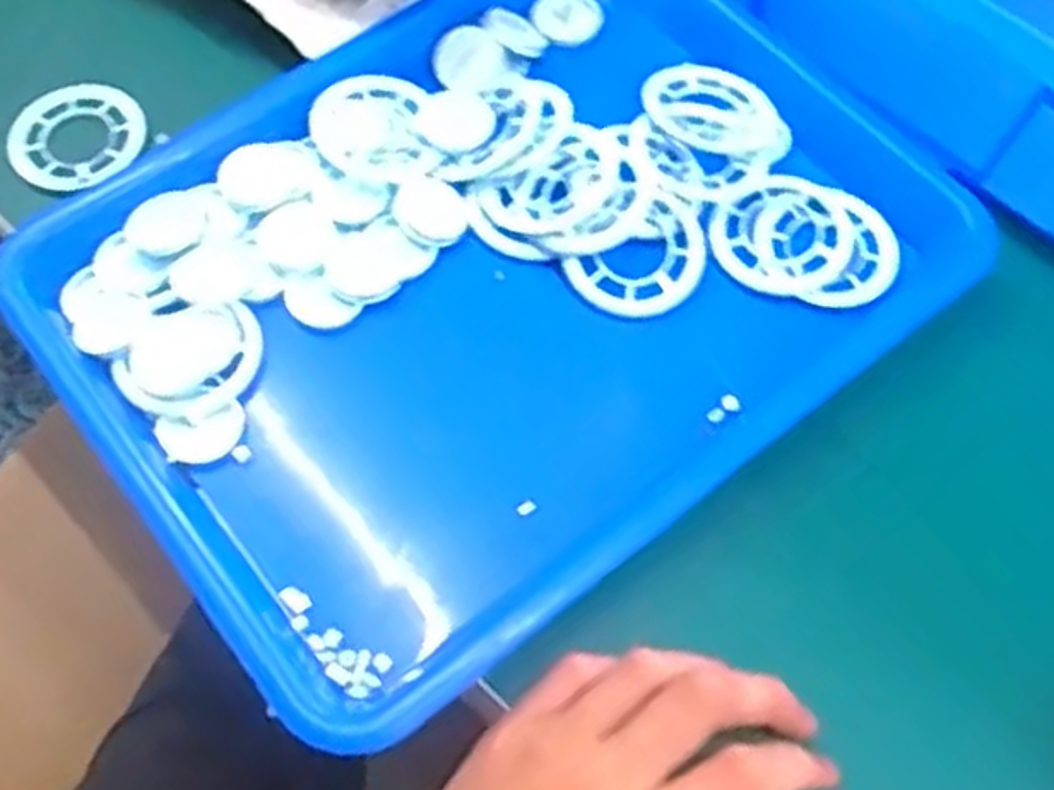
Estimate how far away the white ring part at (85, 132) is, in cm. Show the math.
Endpoints: (5, 137), (149, 137)
Real span ≈ 6.4 cm
Span in the image = 149 - 5 = 144 px
Focal length ≈ 1190 px
Depth = focal length * real span / span in the image = 1190 * 6.4 / 144 = 52.9 cm
